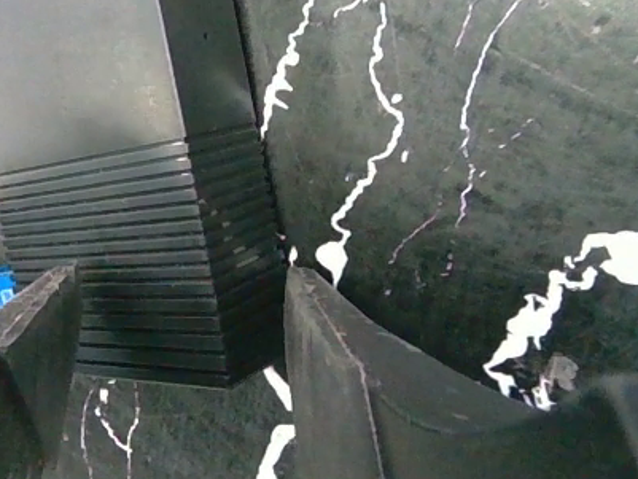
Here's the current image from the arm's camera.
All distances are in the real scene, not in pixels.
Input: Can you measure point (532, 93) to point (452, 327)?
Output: Close to 1.8 in.
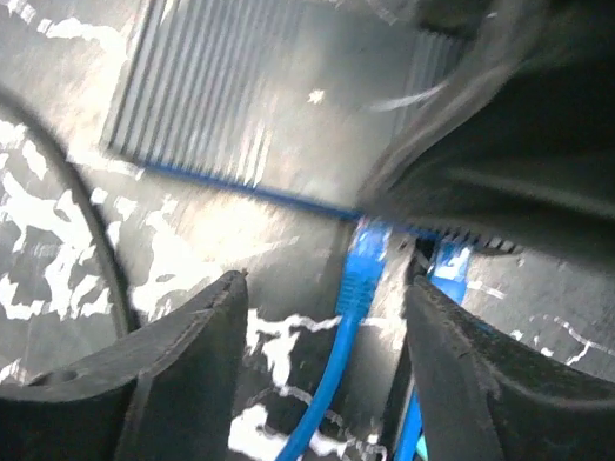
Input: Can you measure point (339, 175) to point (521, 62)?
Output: Close to 3.4 in.
